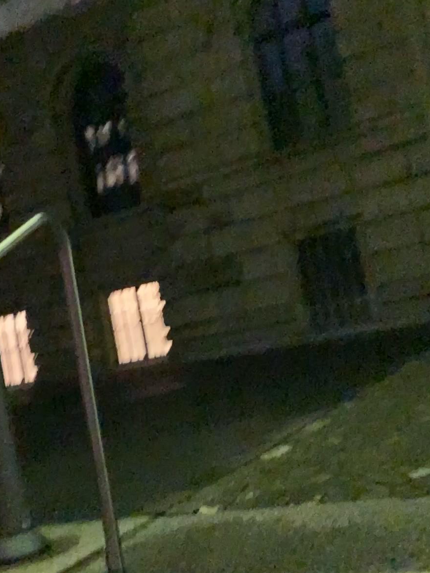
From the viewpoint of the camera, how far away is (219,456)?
344 cm

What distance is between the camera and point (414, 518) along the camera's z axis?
201 cm

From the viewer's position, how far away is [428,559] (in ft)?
5.62

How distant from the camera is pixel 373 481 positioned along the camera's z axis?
8.12 ft

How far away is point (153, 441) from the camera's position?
4.14 meters

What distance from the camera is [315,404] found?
14.8 ft

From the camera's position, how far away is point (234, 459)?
330cm

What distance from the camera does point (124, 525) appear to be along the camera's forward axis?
235 cm
